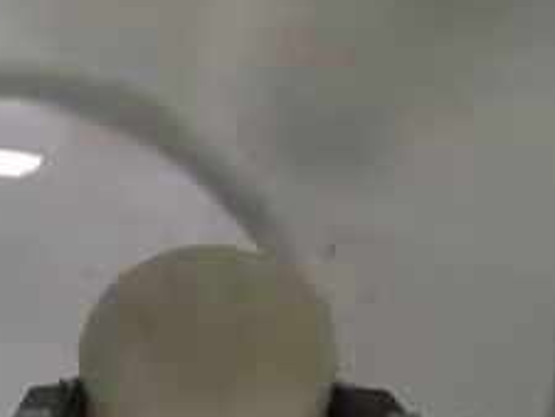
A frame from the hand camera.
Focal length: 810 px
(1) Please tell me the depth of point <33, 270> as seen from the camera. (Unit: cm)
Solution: 36.2 centimeters
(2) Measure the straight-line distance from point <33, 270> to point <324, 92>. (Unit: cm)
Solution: 17.1 centimeters
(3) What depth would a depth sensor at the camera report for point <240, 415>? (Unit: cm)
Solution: 20.9 centimeters
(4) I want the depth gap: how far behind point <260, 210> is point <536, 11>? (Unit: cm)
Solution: 7.5 centimeters
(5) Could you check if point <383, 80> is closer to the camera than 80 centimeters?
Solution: yes
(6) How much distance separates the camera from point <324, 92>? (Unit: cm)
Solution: 42.0 centimeters
